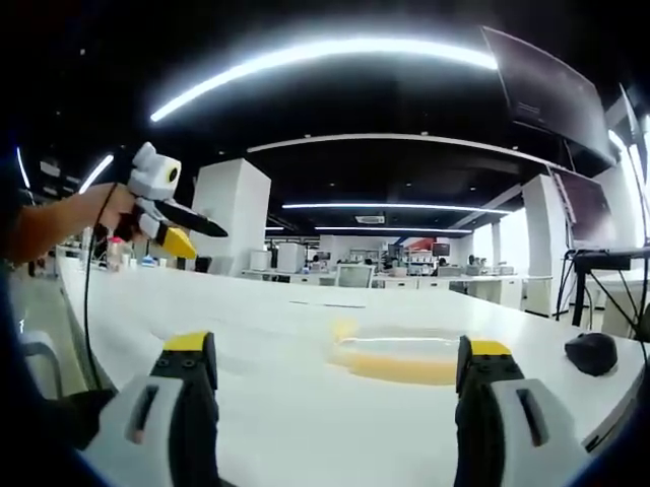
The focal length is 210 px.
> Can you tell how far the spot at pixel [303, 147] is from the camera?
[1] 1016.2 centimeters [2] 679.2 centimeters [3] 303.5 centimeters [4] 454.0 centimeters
[3]
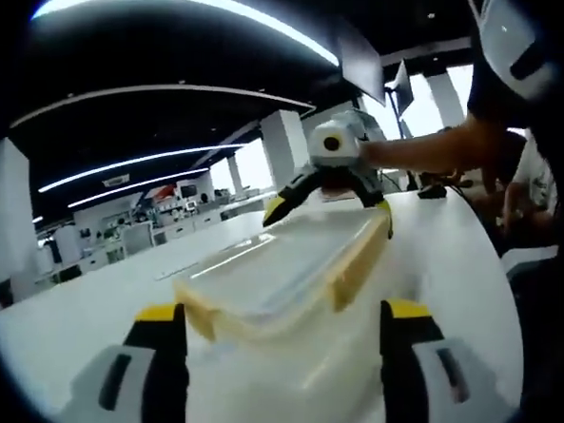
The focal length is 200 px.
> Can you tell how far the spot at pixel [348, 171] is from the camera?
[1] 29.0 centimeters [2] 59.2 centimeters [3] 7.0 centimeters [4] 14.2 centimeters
[1]
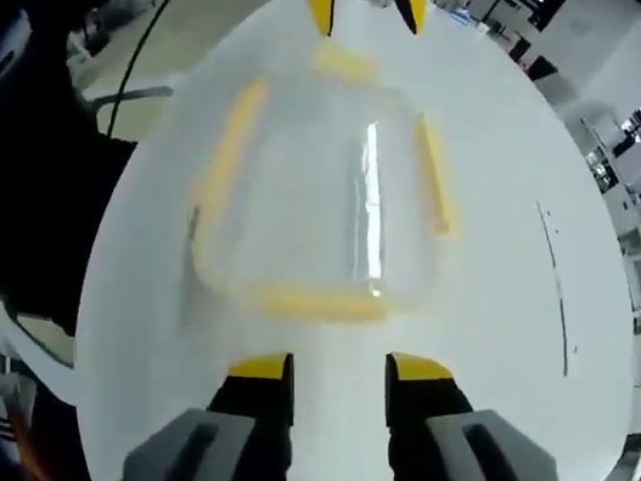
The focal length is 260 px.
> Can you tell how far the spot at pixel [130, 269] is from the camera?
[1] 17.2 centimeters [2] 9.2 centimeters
[1]
